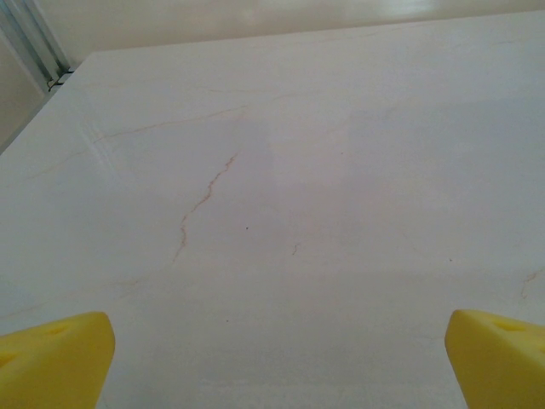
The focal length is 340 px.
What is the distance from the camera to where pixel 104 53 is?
41.2cm

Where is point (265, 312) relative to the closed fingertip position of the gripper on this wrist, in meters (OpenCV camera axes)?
(-0.005, 0.019, 0.073)

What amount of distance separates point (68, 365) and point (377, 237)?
157 mm

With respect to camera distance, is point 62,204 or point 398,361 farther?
point 62,204

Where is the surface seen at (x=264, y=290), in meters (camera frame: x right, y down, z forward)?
(-0.004, 0.045, 0.175)

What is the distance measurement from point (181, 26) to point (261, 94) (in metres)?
0.183

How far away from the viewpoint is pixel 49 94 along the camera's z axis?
16.01 inches

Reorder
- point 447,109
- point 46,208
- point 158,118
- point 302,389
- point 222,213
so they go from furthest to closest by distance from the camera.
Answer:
point 158,118
point 447,109
point 46,208
point 222,213
point 302,389

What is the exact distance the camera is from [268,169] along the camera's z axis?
238 millimetres

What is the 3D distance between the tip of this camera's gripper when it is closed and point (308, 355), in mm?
68

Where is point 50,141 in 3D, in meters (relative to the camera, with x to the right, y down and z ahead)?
(-0.196, -0.056, 0.292)

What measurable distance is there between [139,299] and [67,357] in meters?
0.106

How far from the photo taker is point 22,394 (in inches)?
2.50

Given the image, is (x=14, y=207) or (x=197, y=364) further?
(x=14, y=207)

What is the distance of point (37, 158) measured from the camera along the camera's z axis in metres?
0.276

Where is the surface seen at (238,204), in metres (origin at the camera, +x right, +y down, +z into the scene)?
(-0.023, 0.001, 0.218)

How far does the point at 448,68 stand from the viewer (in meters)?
0.304

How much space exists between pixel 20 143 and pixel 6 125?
91 millimetres

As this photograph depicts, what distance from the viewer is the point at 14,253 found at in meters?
0.210

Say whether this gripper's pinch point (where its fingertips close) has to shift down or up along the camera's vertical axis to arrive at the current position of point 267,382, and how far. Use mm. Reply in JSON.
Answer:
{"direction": "down", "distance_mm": 43}

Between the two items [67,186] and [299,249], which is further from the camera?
[67,186]

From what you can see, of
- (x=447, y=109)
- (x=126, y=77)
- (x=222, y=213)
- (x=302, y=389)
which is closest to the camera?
(x=302, y=389)

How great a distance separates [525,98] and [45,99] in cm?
49.8

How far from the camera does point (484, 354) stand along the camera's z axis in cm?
7.8

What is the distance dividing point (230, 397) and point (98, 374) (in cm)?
7.2

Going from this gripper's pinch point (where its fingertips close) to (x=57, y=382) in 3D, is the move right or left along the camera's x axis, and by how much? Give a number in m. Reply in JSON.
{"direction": "left", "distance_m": 0.049}

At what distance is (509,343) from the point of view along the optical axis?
0.070m
